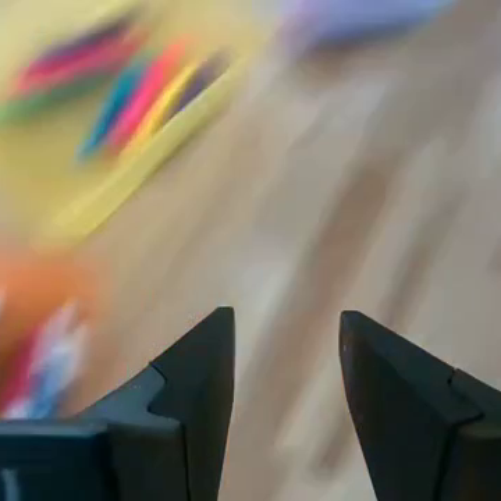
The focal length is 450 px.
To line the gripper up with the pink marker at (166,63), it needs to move 7.3 centimetres to the left.
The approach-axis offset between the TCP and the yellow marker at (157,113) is 21.6 centimetres.
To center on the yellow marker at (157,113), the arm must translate left.
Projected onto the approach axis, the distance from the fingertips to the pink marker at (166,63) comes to 24.2 centimetres.
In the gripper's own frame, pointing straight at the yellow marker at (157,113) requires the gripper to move up.
